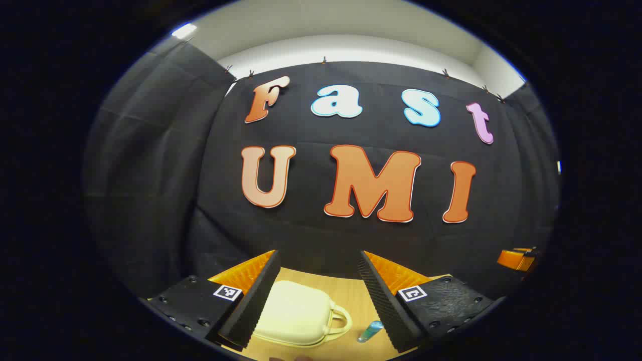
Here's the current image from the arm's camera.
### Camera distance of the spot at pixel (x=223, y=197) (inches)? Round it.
Depth: 33 inches.

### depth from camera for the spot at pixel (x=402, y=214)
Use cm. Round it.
It's 62 centimetres away.

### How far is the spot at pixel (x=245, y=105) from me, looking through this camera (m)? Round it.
It's roughly 0.81 metres from the lens.

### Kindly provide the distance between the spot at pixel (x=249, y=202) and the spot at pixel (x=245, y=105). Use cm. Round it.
Around 68 centimetres.

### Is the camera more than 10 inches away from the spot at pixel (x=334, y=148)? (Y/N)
Y

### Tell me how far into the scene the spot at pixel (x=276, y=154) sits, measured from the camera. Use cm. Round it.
It's about 74 centimetres away.

